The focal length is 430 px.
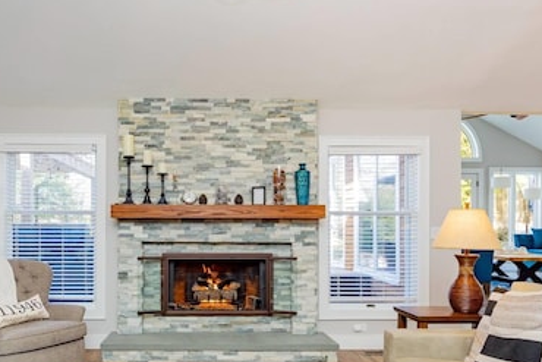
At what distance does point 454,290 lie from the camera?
3.31m

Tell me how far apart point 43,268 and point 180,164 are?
1.61m

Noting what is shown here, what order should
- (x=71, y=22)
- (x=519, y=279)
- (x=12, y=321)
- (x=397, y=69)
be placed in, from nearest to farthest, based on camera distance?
1. (x=12, y=321)
2. (x=71, y=22)
3. (x=397, y=69)
4. (x=519, y=279)

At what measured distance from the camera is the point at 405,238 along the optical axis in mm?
4760

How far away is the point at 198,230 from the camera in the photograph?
4.19 metres

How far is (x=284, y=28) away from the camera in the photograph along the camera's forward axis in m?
3.78

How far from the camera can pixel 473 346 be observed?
2.64m

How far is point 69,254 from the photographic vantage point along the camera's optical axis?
162 inches

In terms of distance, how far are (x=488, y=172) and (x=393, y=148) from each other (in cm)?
719

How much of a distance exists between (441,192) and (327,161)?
1225 millimetres

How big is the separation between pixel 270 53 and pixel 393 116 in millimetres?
1542

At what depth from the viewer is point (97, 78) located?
395 centimetres

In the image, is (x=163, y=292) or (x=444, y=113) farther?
(x=444, y=113)

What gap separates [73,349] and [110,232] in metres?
1.31

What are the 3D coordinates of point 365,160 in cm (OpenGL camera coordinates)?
(95, 19, -474)

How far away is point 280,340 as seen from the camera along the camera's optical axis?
3918 mm

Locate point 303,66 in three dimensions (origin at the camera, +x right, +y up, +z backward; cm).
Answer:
(27, 102, -415)

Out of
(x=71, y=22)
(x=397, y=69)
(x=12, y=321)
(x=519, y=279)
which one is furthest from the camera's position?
(x=519, y=279)

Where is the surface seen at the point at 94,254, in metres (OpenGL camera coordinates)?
(-1.79, -0.74, -4.11)

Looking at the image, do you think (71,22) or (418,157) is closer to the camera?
(71,22)

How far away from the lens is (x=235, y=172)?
432 cm

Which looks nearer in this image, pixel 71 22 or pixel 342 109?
pixel 71 22

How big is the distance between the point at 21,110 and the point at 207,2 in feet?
7.23
